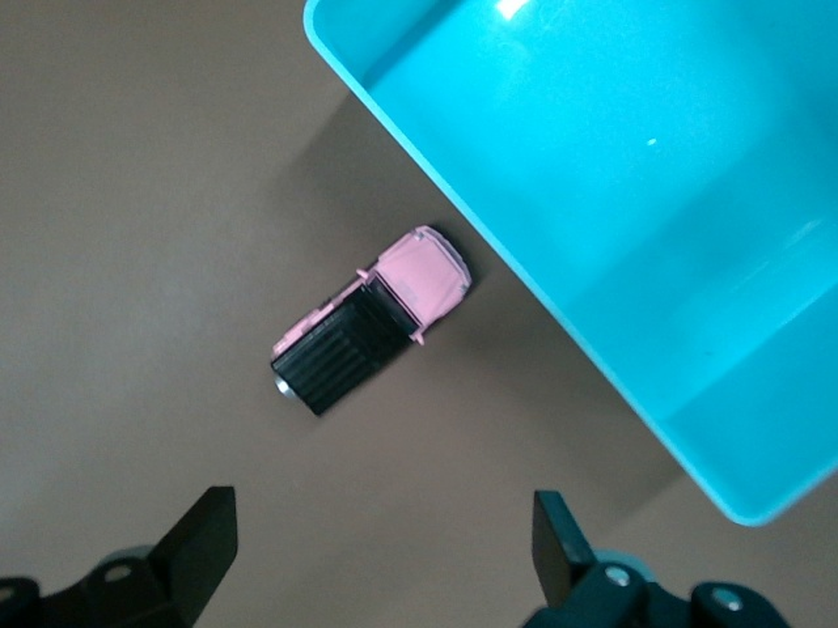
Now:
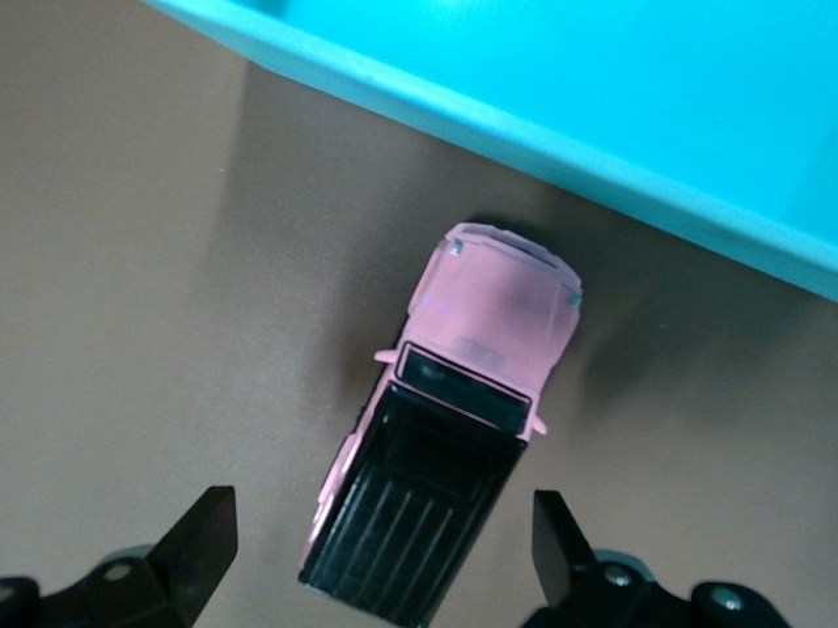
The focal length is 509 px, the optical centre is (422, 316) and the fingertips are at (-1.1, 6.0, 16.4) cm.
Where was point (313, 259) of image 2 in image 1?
[338, 208]
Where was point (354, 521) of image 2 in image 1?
[314, 343]
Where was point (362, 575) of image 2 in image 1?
[305, 373]
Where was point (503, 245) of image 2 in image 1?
[442, 247]
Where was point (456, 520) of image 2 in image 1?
[364, 363]
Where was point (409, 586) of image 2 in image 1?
[326, 388]
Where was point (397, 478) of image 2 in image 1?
[345, 330]
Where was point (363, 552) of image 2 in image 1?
[311, 362]
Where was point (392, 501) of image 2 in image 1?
[337, 341]
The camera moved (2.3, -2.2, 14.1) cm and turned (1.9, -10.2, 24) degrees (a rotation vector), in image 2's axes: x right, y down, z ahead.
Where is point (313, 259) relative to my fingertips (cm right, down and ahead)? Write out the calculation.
Same point in image 1: (338, 208)
Lens distortion: small
Without the rotation = (338, 208) rotated by (-1.9, 10.2, -24) degrees = (395, 251)
Parallax in x = 395 - 313 = 82 px
Pixels from centre = 395 - 422 = -27 px
Depth = (focal length * move right - pixels from centre * move ahead) / parallax = (509 * 2.3 - (-27) * 14.1) / 82 = (1170.7 - (-380.7)) / 82 = 1551.4 / 82 = 18.9 cm
Right of the camera = (x - centre x) * depth / focal length = (313 - 422) * 18.9 / 509 = -4.0 cm
Down from the camera = (y - centre y) * depth / focal length = (259 - 316) * 18.9 / 509 = -2.1 cm
From the fingertips = (right, down, depth) - fingertips = (-4.0, -2.1, 18.9) - (-1.1, 6.0, 16.4) = (-2.9, -8.1, 2.5) cm
Between the fingers? no
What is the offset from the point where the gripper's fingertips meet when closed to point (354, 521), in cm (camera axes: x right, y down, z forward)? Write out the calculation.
Same point in image 1: (314, 343)
Lens distortion: small
Without the rotation = (314, 343) rotated by (-1.9, 10.2, -24) degrees = (427, 381)
Parallax in y = 381 - 521 = -140 px
Pixels from centre = 381 - 316 = 65 px
Depth = (focal length * move down - pixels from centre * move ahead) / parallax = (509 * (-2.2) - 65 * 14.1) / (-140) = (-1119.8 - 916.5) / (-140) = -2036.3 / (-140) = 14.5 cm
Right of the camera = (x - centre x) * depth / focal length = (354 - 422) * 14.5 / 509 = -1.9 cm
Down from the camera = (y - centre y) * depth / focal length = (521 - 316) * 14.5 / 509 = 5.8 cm
From the fingertips = (right, down, depth) - fingertips = (-1.9, 5.8, 14.5) - (-1.1, 6.0, 16.4) = (-0.8, -0.2, -1.9) cm
Between the fingers? yes
